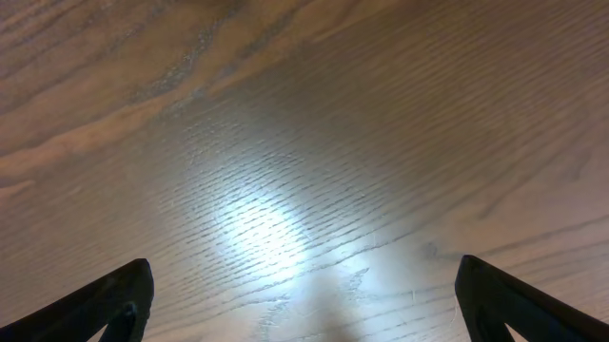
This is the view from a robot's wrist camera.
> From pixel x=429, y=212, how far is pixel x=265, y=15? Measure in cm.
18.7 centimetres
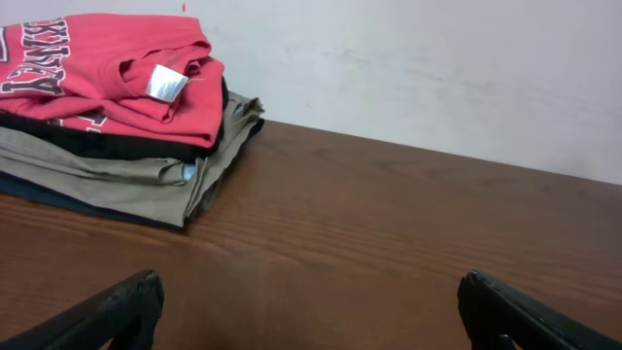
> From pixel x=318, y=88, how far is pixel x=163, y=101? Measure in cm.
32.1 centimetres
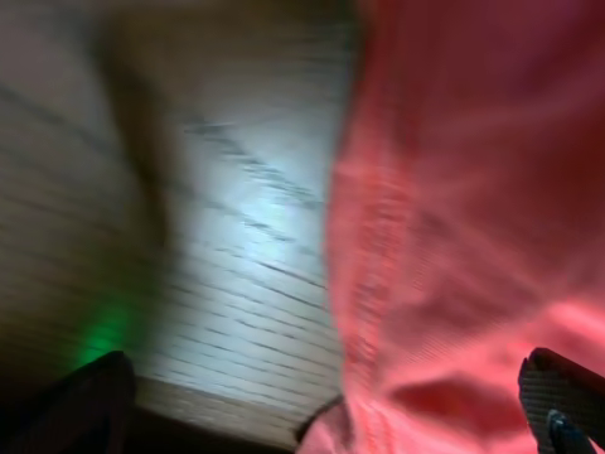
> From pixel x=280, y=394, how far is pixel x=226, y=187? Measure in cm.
8.6 centimetres
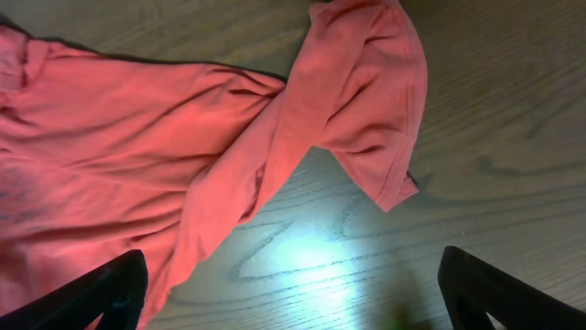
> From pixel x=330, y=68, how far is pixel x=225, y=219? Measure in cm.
19.5 centimetres
